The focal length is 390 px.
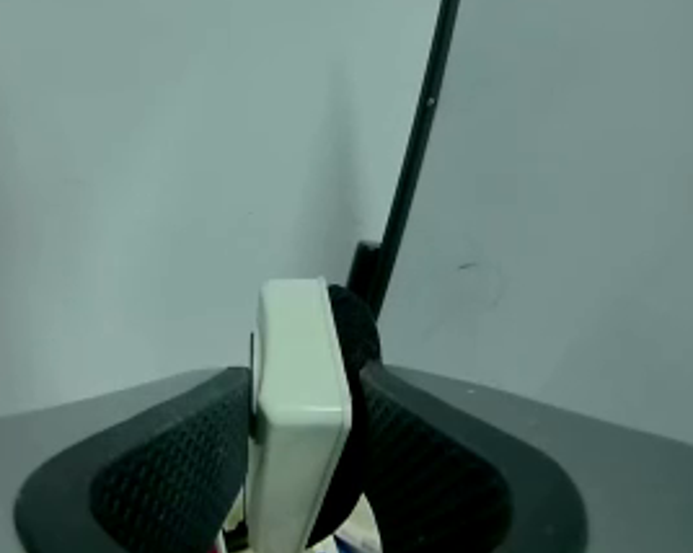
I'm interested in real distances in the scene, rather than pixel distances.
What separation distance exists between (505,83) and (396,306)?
0.161 metres

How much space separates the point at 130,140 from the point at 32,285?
314 millimetres

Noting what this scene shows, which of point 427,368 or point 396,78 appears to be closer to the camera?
point 427,368

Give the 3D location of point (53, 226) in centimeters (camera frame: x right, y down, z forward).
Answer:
(-48.7, -6.0, 54.9)

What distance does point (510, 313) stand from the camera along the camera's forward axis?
19.2 centimetres

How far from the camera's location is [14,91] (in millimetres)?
431

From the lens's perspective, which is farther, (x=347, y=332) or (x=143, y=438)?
(x=347, y=332)

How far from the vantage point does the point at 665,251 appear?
0.125 meters

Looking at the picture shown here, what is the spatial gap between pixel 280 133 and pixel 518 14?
1.805 ft

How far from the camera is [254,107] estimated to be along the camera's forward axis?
2.055ft

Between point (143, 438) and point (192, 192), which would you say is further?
point (192, 192)

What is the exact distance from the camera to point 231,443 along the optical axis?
10.1 centimetres

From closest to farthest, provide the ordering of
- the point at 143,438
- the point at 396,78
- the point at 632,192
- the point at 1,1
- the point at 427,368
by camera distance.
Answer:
the point at 143,438, the point at 632,192, the point at 427,368, the point at 1,1, the point at 396,78

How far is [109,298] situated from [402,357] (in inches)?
23.51

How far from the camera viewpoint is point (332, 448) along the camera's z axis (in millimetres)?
107

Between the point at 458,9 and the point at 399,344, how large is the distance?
23.6 centimetres

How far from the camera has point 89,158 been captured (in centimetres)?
53.4

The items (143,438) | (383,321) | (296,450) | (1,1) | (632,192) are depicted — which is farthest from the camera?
(1,1)

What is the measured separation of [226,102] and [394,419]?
0.639 m

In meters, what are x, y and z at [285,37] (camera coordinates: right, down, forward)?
(-0.105, -0.419, 0.596)

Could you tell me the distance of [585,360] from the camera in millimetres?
155

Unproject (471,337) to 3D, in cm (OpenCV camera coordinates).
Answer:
(6.7, 3.4, 21.4)

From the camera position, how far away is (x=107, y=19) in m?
0.450
